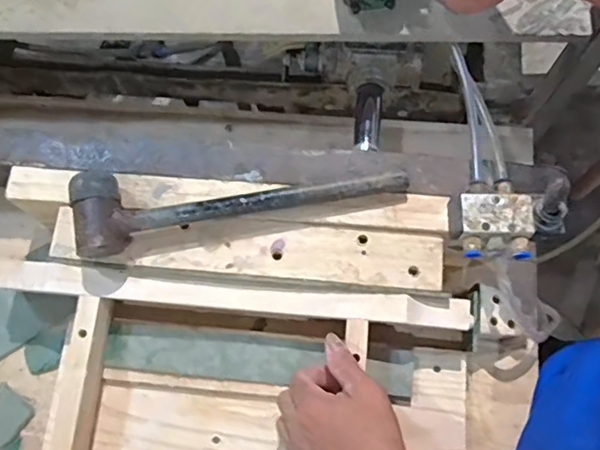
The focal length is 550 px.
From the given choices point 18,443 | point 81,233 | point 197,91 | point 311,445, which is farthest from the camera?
point 197,91

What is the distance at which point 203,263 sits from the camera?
556mm

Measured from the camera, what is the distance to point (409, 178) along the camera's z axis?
57.0 cm

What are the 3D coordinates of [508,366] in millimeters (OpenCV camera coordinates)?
(222, 151, 588)

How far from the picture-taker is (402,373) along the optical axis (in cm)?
56.3

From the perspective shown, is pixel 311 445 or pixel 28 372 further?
pixel 28 372

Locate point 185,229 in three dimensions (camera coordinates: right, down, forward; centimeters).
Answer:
(-11.8, 0.5, 56.8)

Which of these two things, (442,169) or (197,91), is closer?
(442,169)

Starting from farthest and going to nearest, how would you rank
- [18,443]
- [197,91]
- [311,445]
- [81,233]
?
[197,91] → [18,443] → [81,233] → [311,445]

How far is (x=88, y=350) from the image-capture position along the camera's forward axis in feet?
1.754

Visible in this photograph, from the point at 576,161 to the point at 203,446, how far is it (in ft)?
4.585

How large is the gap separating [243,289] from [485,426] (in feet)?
0.944

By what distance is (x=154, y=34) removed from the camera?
1.895ft

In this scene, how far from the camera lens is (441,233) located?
556 mm

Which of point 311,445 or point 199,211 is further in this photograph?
point 199,211

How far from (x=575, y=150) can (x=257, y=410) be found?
1.350 m

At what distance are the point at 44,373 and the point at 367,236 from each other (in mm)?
381

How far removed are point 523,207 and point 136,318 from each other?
40.9 centimetres

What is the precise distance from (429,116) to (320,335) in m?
0.308

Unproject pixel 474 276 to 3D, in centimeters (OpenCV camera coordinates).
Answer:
(19.5, 5.8, 62.1)

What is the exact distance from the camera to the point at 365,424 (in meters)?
0.447

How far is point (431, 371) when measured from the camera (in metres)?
0.575

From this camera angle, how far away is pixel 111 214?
0.531m
